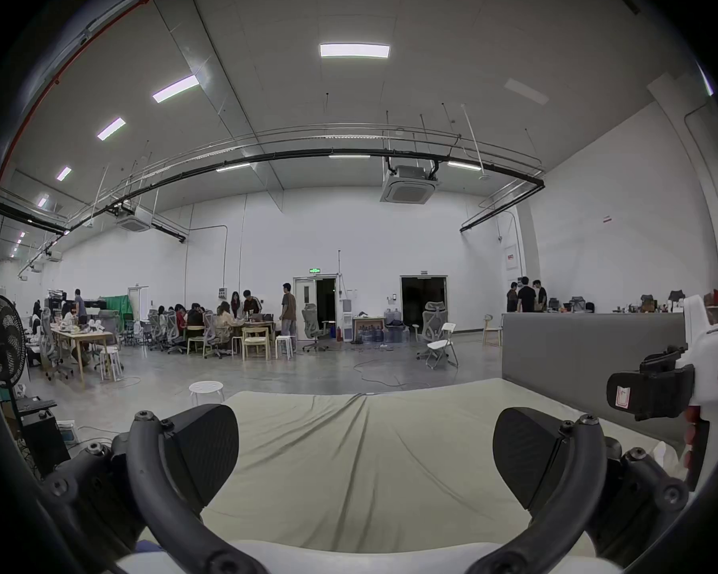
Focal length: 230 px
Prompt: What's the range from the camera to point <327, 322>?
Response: Around 7.218m.

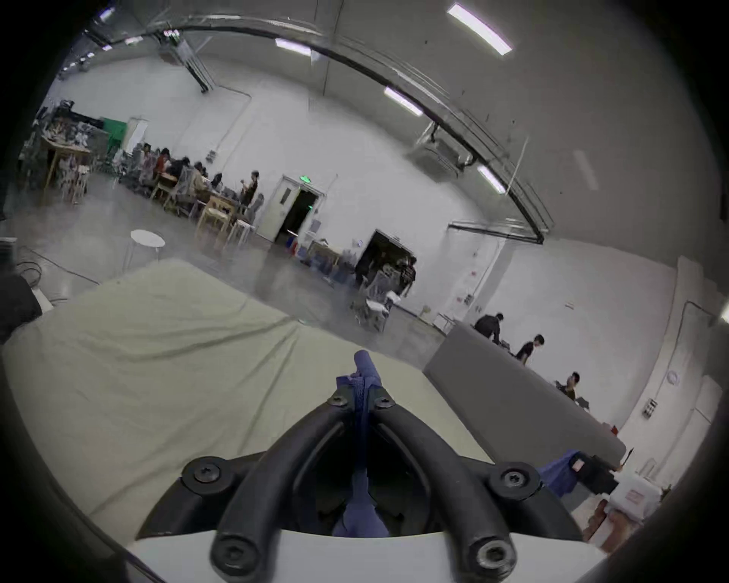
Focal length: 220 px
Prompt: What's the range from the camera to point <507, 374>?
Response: Around 1.024m.

